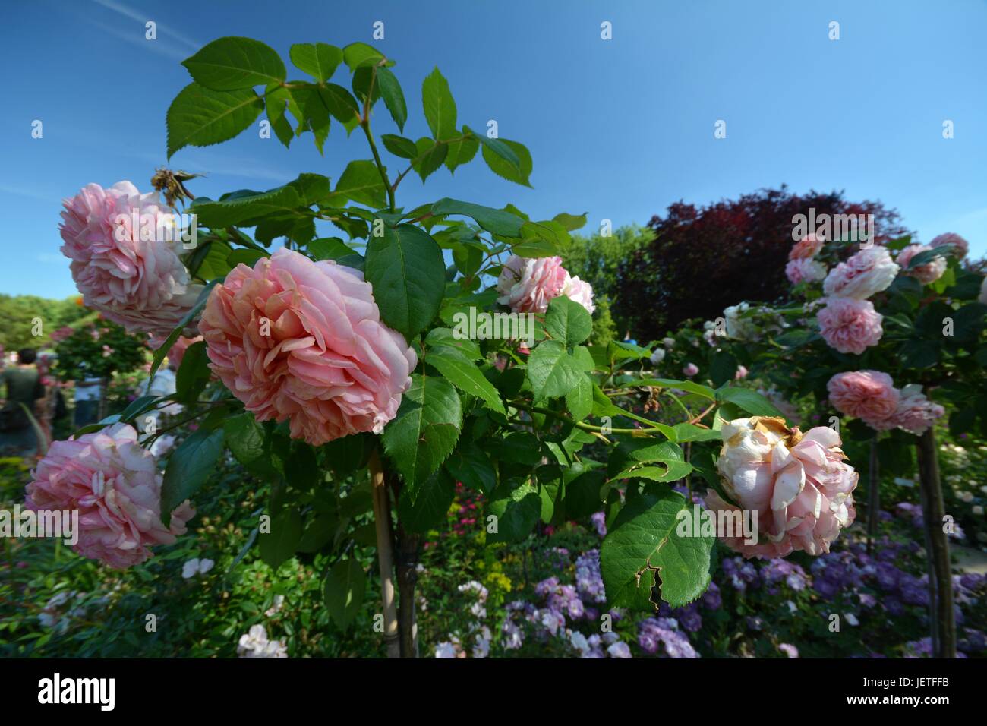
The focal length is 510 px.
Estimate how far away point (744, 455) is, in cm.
29.6
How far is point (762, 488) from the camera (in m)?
0.29
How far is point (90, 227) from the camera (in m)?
0.32
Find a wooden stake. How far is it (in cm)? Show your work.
Pixel: (936, 549)
Endpoints: (930, 427), (946, 656)
Apparent size = sqrt((946 - 930)**2 + (656 - 427)**2) = 230 px
Real size ~ 37.7 cm
Depth = focal length * real size / apparent size = 510 * 37.7 / 230 = 83.6 cm
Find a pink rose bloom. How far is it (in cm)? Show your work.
Pixel: (307, 347)
Endpoints: (216, 285), (395, 406)
Apparent size = sqrt((395 - 216)**2 + (406 - 285)**2) = 216 px
Real size ~ 10.2 cm
Depth = focal length * real size / apparent size = 510 * 10.2 / 216 = 24.1 cm
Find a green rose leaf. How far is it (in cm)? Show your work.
Pixel: (654, 553)
Endpoints: (650, 610), (658, 486)
Apparent size = sqrt((658 - 650)**2 + (610 - 486)**2) = 124 px
Real size ~ 6.8 cm
Depth = focal length * real size / apparent size = 510 * 6.8 / 124 = 28.0 cm
